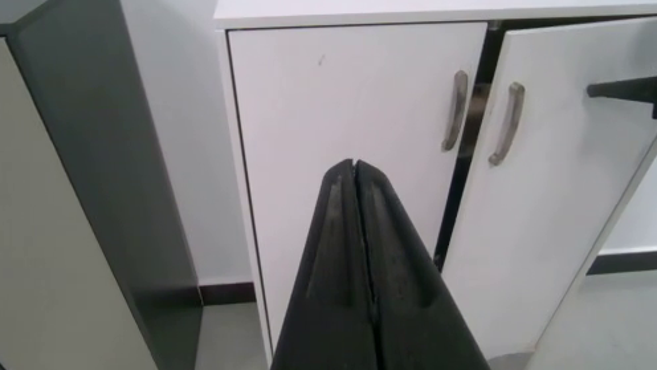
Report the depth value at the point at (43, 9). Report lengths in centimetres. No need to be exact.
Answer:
40
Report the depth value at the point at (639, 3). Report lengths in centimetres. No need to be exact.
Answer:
41
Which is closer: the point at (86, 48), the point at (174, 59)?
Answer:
point at (86, 48)
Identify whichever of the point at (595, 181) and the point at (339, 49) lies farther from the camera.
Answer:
point at (595, 181)
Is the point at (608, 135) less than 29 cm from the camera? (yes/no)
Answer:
No
